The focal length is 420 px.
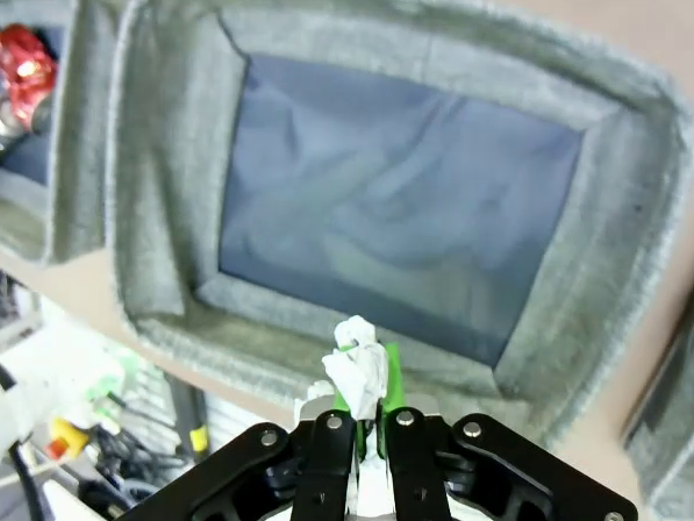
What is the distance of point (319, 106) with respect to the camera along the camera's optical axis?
25.0 centimetres

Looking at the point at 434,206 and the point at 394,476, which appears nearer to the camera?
the point at 394,476

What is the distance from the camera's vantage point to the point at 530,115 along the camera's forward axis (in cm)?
21.7

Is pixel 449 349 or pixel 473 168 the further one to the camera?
pixel 449 349

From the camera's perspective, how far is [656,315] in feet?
0.76

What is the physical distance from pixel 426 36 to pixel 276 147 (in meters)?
0.12

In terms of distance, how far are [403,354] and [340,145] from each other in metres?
0.14

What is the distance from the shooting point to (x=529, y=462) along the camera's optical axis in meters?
0.09

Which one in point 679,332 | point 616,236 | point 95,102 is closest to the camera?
point 616,236

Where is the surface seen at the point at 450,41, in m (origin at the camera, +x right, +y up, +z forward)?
(0.056, 0.120, 0.208)

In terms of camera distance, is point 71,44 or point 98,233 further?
point 98,233

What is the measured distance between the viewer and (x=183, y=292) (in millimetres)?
285

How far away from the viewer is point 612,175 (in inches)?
8.08

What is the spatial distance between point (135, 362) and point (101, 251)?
28.7 cm

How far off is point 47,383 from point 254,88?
496mm

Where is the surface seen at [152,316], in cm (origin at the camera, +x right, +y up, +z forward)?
(-12.9, -3.7, 26.3)

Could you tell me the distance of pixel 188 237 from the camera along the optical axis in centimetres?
28.4

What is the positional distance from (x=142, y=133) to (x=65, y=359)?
1.485 ft

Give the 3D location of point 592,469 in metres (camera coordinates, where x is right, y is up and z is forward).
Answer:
(0.198, -0.168, 0.275)

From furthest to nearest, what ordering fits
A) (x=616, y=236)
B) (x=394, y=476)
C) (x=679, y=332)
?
(x=679, y=332), (x=616, y=236), (x=394, y=476)

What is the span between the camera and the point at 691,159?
5.36 inches

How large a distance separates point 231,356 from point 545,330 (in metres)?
0.20

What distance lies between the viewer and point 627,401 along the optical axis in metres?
0.25
